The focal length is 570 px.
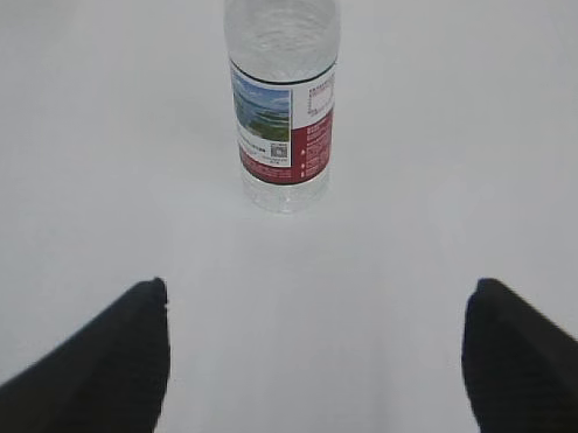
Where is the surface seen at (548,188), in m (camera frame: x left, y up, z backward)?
(-0.187, 0.020, -0.406)

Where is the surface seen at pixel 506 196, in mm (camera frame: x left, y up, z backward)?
(-154, 14, -400)

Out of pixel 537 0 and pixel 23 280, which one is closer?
pixel 23 280

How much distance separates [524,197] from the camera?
40.0 centimetres

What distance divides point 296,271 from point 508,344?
270mm

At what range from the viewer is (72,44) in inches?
18.97

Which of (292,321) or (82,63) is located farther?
(82,63)

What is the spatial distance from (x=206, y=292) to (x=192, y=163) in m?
0.104

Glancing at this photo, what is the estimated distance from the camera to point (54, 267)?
0.359 m

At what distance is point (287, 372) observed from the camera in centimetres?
32.4

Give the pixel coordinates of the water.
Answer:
[284, 32]

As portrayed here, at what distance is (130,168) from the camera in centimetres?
40.7

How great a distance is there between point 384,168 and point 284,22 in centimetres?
16.3

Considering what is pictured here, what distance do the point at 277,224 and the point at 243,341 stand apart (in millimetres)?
83

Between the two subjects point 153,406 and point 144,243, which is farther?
point 144,243

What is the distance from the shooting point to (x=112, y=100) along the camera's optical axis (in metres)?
0.445

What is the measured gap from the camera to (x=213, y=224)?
1.249 ft

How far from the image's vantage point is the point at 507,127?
0.440 meters
